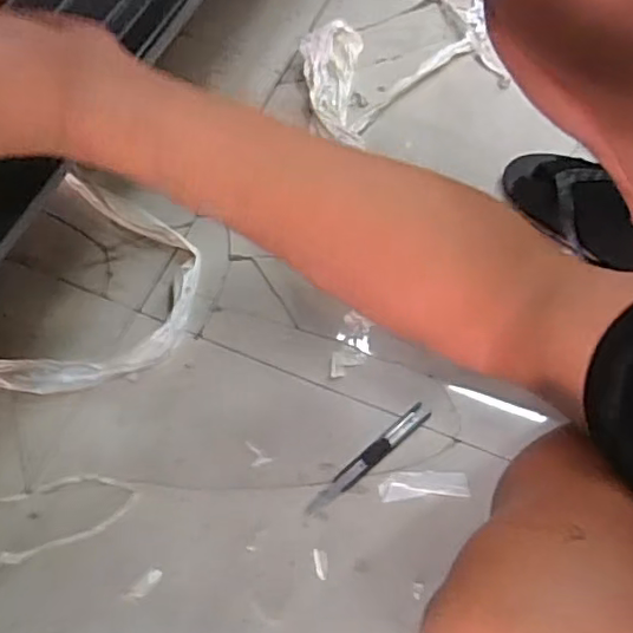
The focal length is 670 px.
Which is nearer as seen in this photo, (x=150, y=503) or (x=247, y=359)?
(x=150, y=503)

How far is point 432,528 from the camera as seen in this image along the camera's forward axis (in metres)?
0.64

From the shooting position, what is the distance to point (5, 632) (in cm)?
59.2

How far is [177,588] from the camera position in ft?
2.00

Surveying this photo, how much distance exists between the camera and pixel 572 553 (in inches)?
9.86

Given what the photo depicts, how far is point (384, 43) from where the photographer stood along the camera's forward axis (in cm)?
92.6

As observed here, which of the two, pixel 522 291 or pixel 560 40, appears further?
pixel 560 40

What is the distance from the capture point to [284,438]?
675mm

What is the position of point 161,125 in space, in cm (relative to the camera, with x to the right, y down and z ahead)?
(-6.5, -8.0, 27.9)

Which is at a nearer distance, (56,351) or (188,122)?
(188,122)

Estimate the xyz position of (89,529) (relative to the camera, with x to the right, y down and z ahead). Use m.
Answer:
(-0.214, 0.201, 0.630)

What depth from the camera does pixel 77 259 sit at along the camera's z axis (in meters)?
0.76

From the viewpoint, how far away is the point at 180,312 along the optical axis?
28.01 inches

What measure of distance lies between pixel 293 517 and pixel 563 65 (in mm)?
454

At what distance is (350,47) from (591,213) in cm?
37.2

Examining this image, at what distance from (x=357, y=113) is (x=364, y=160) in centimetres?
55.1

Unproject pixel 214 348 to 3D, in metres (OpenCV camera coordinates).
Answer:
(-0.110, 0.035, 0.719)

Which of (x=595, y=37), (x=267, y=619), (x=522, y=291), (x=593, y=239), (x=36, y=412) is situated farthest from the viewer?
(x=593, y=239)

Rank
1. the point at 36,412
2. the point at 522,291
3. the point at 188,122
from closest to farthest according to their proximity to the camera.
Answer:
1. the point at 188,122
2. the point at 522,291
3. the point at 36,412

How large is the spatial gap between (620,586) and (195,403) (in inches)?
19.92

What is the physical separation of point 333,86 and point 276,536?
0.56m

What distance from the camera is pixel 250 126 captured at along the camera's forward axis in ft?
1.01

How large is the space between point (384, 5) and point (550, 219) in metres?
0.42
